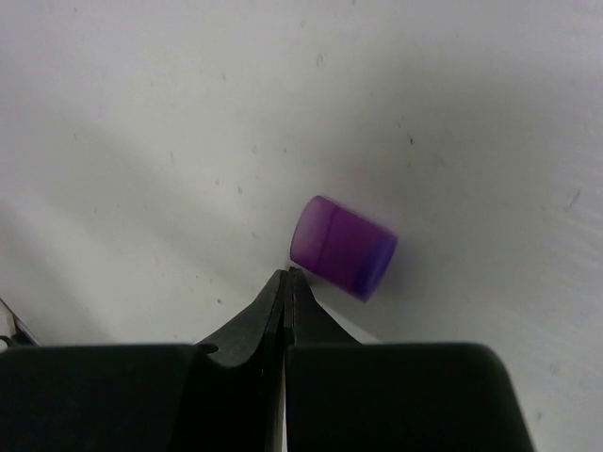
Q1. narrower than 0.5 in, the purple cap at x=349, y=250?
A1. No.

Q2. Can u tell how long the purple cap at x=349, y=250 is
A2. 0.035 m.

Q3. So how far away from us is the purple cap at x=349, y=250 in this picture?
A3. 0.124 m.

